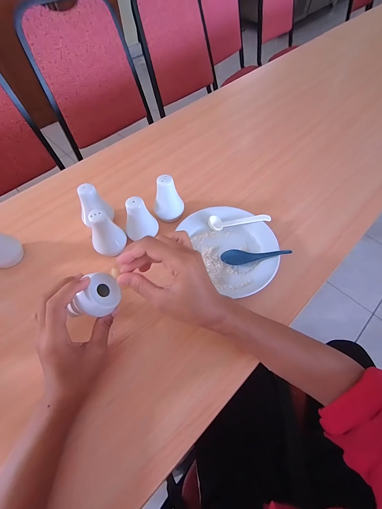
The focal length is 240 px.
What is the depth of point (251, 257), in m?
0.35
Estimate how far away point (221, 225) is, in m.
0.39
